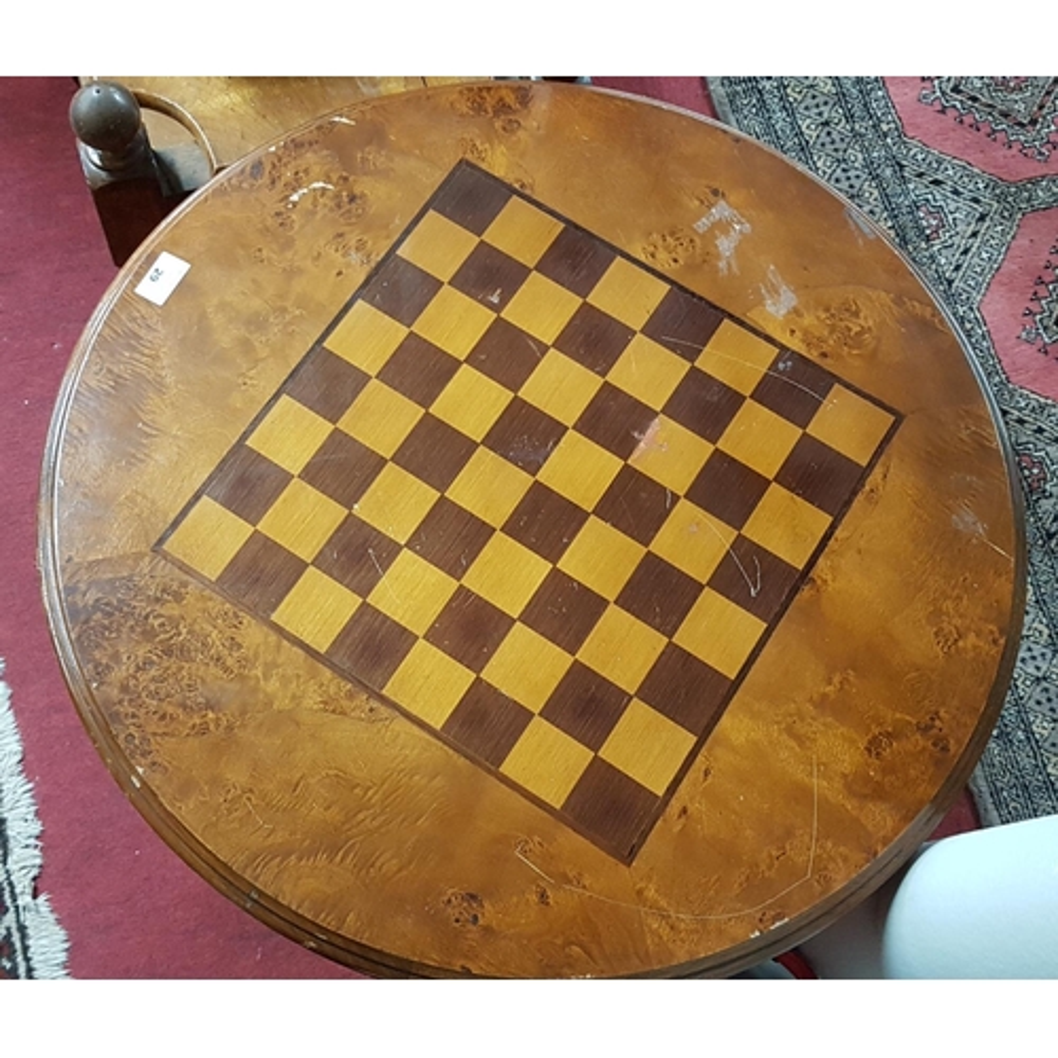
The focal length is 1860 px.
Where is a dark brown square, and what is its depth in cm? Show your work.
Pixel: (612, 807)
Opposite edges: (582, 775), (640, 841)
Size in pixels = √((640 − 582)² + (841 − 775)²) = 88 px
Physical size ≈ 5.2 cm
Depth = focal length × physical size / size in pixels = 1860 × 5.2 / 88 = 109.9 cm
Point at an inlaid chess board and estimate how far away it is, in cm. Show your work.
Pixel: (534, 500)
Opposite edges: (248, 430), (807, 570)
Size in pixels = √((807 − 248)² + (570 − 430)²) = 576 px
Physical size ≈ 36.6 cm
Depth = focal length × physical size / size in pixels = 1860 × 36.6 / 576 = 118.2 cm
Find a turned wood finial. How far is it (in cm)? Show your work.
Pixel: (108, 125)
Opposite edges: (89, 85), (128, 166)
Size in pixels = √((128 − 89)² + (166 − 85)²) = 90 px
Physical size ≈ 6.1 cm
Depth = focal length × physical size / size in pixels = 1860 × 6.1 / 90 = 126.1 cm
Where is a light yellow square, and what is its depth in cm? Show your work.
Pixel: (648, 748)
Opposite edges: (618, 722), (678, 771)
Size in pixels = √((678 − 618)² + (771 − 722)²) = 77 px
Physical size ≈ 4.7 cm
Depth = focal length × physical size / size in pixels = 1860 × 4.7 / 77 = 113.5 cm
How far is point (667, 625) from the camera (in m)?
1.16
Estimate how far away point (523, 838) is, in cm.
110.7
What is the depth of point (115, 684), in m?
1.12
